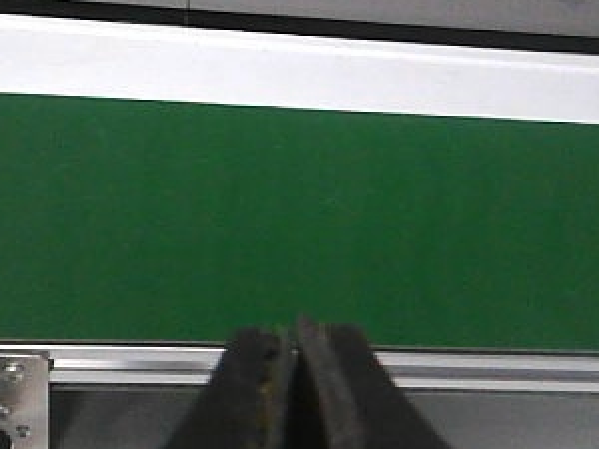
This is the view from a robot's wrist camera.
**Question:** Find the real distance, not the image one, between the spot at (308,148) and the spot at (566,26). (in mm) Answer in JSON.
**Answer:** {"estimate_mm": 297}

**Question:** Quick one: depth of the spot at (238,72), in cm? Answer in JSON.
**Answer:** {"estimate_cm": 60.9}

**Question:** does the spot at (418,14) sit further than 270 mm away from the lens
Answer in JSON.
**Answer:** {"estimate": true}

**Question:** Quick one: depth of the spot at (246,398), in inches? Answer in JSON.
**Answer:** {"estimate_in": 3.8}

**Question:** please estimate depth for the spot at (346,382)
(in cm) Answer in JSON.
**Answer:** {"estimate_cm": 10.0}

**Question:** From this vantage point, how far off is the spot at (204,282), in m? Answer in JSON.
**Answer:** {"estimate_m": 0.381}

